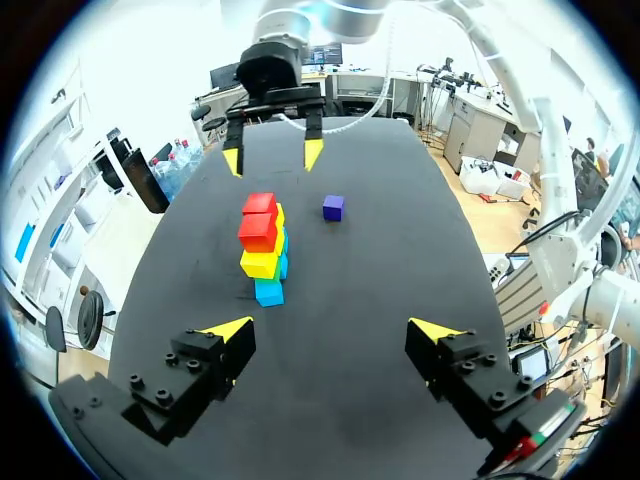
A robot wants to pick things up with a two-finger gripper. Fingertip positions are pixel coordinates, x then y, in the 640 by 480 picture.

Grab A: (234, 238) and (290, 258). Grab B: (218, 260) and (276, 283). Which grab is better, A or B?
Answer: A

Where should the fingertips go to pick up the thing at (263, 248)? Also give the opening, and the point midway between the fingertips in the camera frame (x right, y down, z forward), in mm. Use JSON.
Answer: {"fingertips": [[233, 231], [293, 254]], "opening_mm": 87, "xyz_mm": [-77, -3, 224]}

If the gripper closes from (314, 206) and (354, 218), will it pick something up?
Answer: Yes

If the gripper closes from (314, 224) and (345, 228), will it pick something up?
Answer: No

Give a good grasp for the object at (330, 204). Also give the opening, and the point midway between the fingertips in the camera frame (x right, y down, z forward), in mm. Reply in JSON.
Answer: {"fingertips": [[319, 209], [349, 214]], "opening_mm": 52, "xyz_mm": [8, -56, 360]}

